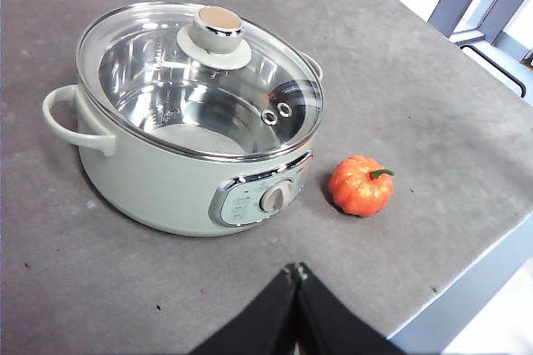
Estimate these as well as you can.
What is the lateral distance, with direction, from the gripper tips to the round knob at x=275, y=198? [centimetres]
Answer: The lateral move that lines the hand up with the round knob at x=275, y=198 is 1.9cm left.
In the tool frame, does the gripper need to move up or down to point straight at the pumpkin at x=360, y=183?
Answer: In the tool frame, pointing straight at the pumpkin at x=360, y=183 requires the gripper to move down.
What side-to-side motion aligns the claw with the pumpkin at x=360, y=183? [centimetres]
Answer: To be in line with the pumpkin at x=360, y=183, the fingertips should slide 8.0cm right.
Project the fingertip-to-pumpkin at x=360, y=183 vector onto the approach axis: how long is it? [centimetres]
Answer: Depth-wise, along the approach, the pumpkin at x=360, y=183 lies in front of the fingers by 36.4cm.
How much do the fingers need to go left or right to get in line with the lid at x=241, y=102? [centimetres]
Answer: In the left-right direction, the lid at x=241, y=102 is displaced from the claw by 6.7cm left.
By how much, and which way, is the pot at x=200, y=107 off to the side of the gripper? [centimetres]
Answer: The horizontal offset in the image from the tool tip to the pot at x=200, y=107 is 12.1cm left.
